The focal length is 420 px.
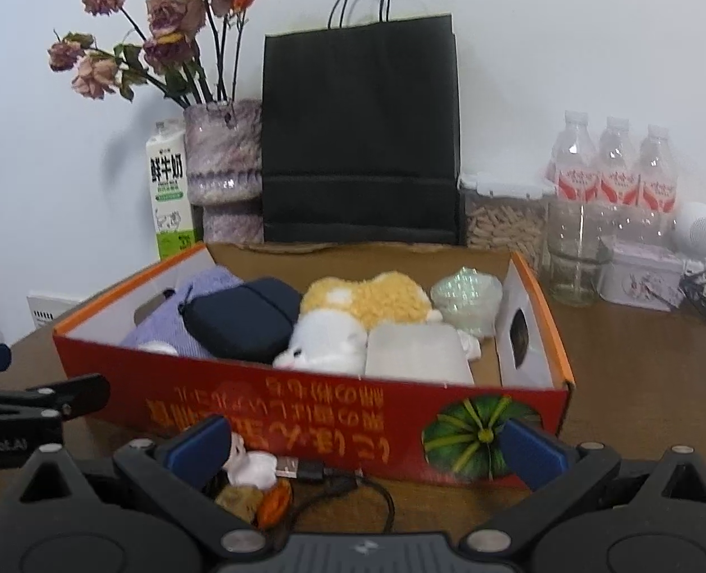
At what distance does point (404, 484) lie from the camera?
210 millimetres

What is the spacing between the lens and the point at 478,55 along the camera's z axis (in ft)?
1.661

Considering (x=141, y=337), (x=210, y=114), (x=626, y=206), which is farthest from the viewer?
(x=210, y=114)

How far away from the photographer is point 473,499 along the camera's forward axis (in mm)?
195

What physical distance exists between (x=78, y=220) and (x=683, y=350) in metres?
1.159

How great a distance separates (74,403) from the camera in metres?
0.157

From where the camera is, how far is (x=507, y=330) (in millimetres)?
326

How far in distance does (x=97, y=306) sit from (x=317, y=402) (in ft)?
0.695

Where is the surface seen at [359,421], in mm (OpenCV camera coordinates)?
(3, 67, 199)

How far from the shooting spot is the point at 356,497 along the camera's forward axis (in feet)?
0.664

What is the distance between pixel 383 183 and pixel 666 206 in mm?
388

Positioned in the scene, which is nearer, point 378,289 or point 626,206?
point 378,289

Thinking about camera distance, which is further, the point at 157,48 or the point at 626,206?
the point at 626,206

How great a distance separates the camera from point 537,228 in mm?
465

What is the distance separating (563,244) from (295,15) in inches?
20.42

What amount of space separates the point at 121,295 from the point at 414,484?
0.901 ft

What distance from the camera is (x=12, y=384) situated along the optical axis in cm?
30.7

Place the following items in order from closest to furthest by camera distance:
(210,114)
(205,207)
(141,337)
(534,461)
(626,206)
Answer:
(534,461)
(141,337)
(626,206)
(210,114)
(205,207)

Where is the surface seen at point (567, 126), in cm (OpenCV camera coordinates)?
(28.1, -21.9, 47.5)

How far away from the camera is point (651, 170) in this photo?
446 millimetres

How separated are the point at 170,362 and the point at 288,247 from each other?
0.231 m

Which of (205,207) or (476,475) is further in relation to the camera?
(205,207)

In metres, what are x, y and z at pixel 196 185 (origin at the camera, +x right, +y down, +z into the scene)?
(-0.226, -0.149, 0.567)
